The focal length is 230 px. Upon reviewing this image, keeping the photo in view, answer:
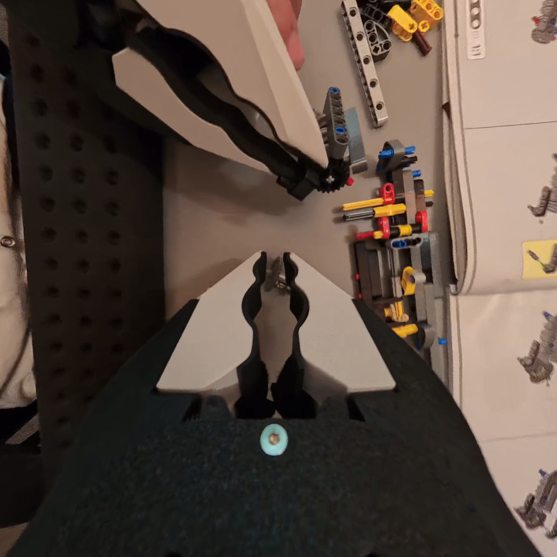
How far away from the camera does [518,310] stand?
18.9 cm

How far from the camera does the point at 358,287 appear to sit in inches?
7.63

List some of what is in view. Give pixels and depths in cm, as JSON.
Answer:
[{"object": "long grey beam", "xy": [366, 63], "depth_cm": 17.2}, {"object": "black gear", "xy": [331, 179], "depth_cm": 12.6}, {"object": "partly built chassis", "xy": [397, 271], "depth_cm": 18.7}, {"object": "open instruction booklet", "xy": [497, 211], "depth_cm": 17.1}]

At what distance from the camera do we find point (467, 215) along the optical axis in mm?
168

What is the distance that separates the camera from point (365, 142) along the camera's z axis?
18.1 cm

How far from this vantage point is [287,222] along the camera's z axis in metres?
0.189

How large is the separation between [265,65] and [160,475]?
123 millimetres

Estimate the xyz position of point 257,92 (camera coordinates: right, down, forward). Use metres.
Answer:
(-0.008, -0.073, 0.091)

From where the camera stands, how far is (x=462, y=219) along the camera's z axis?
17.4cm

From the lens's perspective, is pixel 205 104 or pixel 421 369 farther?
pixel 205 104

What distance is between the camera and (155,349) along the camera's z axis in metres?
0.074

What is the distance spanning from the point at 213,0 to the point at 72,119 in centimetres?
14.9

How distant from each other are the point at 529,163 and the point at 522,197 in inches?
1.00

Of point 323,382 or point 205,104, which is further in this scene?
point 205,104

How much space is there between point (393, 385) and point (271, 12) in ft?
0.461

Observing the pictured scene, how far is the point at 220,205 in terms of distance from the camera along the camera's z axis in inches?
7.37

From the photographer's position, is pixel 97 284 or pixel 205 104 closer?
pixel 205 104

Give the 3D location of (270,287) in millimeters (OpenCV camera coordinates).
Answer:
(-7, 8, 193)
